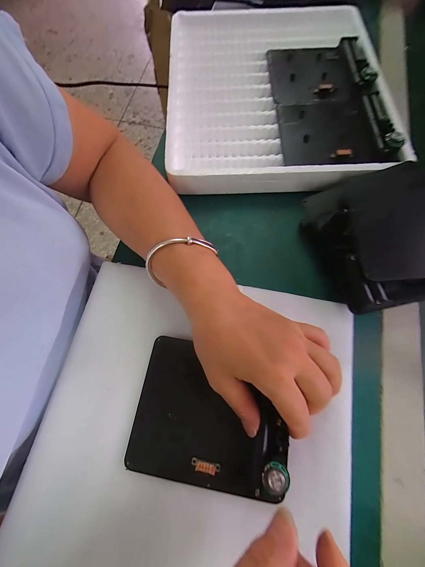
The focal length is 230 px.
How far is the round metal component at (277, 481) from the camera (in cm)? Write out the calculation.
Endpoints: (275, 461), (275, 497)
True span ≈ 2.7 cm
Span in pixels = 497 − 461 = 36 px
Depth = focal length × true span / span in pixels = 230 × 2.7 / 36 = 17.2 cm
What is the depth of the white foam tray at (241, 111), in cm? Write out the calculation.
Endpoints: (165, 150), (414, 152)
True span ≈ 35.9 cm
Span in pixels = √((414 − 165)² + (152 − 150)²) = 249 px
Depth = focal length × true span / span in pixels = 230 × 35.9 / 249 = 33.2 cm
